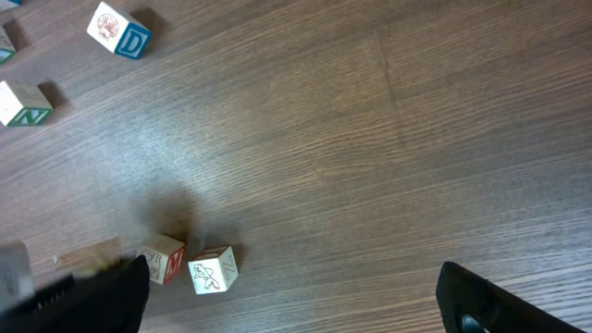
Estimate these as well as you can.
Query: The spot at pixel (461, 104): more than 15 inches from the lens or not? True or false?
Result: False
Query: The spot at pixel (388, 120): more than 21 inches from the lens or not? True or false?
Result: False
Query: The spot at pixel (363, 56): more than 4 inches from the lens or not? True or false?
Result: True
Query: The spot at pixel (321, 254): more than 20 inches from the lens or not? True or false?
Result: False
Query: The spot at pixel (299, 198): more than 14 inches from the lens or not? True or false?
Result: False
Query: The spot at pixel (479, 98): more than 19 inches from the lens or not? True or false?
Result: False
